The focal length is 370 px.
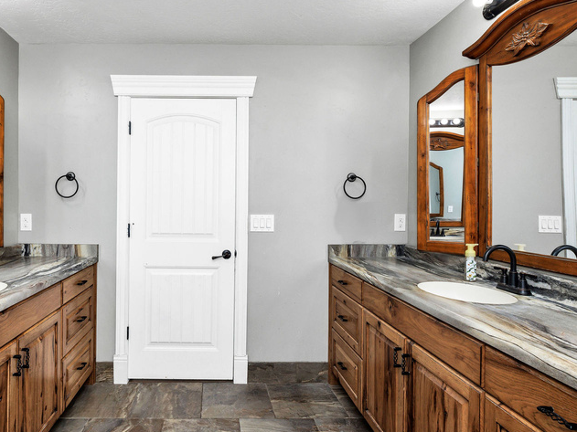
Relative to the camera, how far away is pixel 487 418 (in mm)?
1292

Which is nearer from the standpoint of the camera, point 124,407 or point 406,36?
point 124,407

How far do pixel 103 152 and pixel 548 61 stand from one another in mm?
2524

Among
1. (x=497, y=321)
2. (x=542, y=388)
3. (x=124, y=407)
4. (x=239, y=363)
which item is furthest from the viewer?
(x=239, y=363)

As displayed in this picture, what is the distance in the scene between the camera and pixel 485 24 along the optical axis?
7.21 ft

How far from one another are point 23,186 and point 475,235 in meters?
2.92

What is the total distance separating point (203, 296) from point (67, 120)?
161 cm

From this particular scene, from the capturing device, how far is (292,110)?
9.01 feet

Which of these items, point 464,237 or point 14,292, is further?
point 464,237

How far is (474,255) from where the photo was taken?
2149 mm

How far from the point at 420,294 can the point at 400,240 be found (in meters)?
1.28

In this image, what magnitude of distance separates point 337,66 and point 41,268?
2.40 m

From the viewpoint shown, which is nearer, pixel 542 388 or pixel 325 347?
pixel 542 388

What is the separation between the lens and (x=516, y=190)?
2033 millimetres

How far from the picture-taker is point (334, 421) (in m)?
2.31

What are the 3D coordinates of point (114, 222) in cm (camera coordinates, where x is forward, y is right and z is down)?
(252, -126, 5)

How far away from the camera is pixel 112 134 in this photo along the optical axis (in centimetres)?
250

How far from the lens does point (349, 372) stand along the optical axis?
2401 mm

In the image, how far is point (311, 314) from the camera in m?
2.82

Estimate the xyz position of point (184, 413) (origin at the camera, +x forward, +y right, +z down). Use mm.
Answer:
(2205, -643, 1189)

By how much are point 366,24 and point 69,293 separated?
250 centimetres

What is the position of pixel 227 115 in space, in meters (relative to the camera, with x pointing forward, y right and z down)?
(2.60, -0.45, -0.71)

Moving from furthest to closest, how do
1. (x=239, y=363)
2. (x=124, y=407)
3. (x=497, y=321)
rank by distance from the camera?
(x=239, y=363) → (x=124, y=407) → (x=497, y=321)
